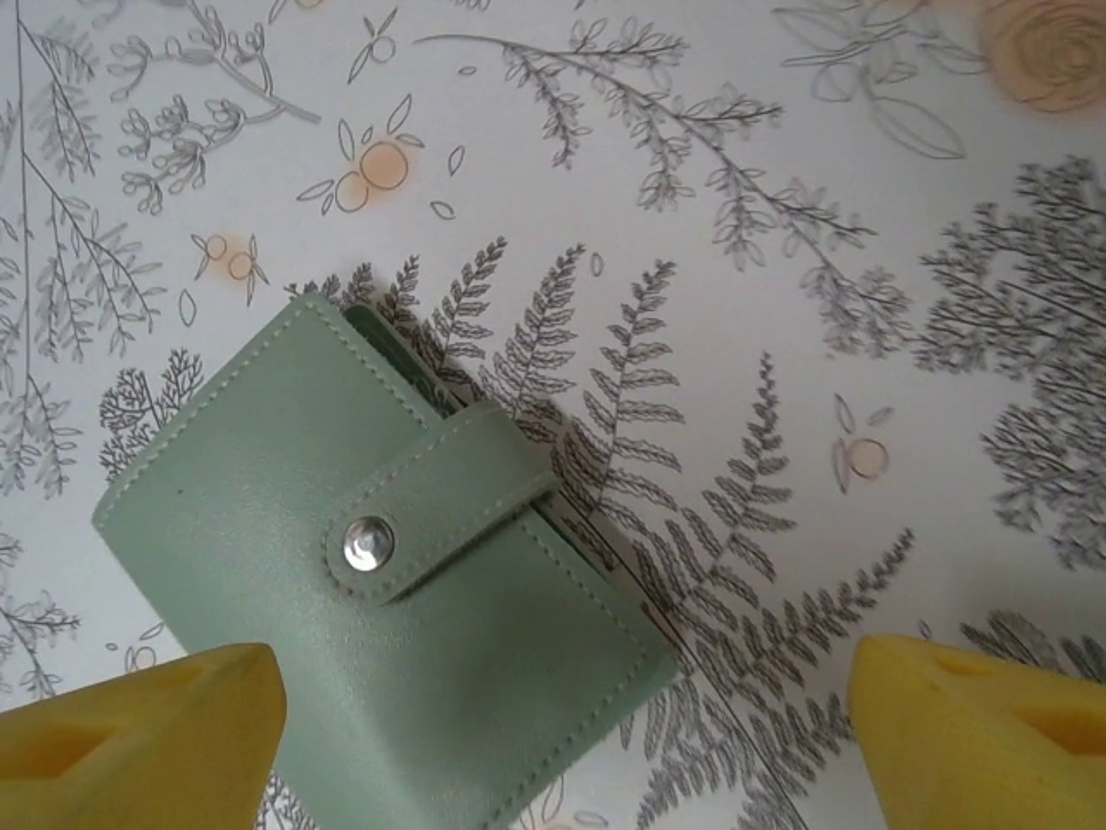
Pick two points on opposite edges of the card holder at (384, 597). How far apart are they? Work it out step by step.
Physical size: about 10.3 cm
Opposite edges: (224, 369), (541, 787)
Size in pixels = sqrt((541 - 224)^2 + (787 - 369)^2) = 525 px
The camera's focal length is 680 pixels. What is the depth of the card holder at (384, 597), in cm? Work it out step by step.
Depth = focal length * physical size / size in pixels = 680 * 10.3 / 525 = 13.3 cm
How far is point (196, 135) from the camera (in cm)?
17.3
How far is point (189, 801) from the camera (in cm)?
7.2
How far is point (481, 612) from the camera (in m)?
0.124
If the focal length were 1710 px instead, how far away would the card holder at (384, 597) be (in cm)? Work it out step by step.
Depth = focal length * physical size / size in pixels = 1710 * 10.3 / 525 = 33.5 cm
